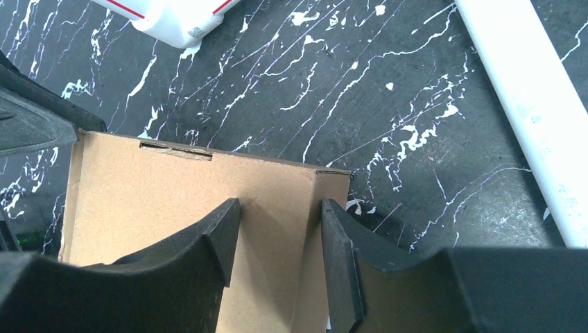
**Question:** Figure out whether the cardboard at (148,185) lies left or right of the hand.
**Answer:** Left.

